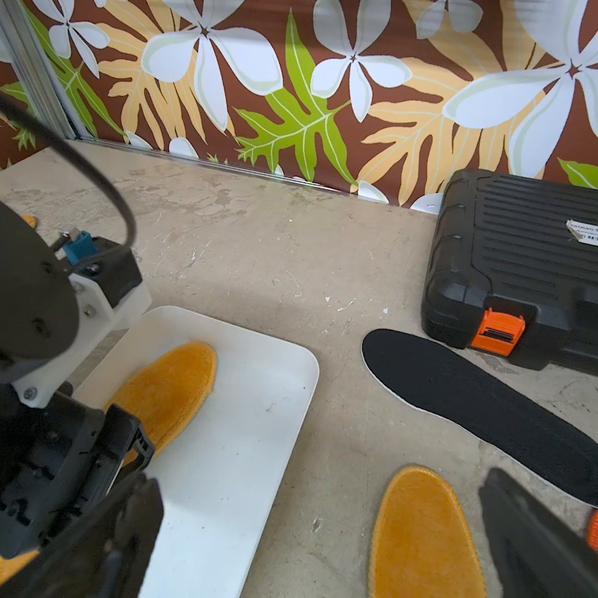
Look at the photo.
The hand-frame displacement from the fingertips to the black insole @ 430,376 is 11.6 cm right, 13.0 cm down and 20.9 cm forward.
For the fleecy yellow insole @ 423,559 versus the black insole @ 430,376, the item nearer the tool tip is the fleecy yellow insole.
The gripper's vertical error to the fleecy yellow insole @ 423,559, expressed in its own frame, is 17.8 cm down.
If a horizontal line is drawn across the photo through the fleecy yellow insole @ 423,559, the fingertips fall above it.
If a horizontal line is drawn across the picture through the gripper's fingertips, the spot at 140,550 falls below it.
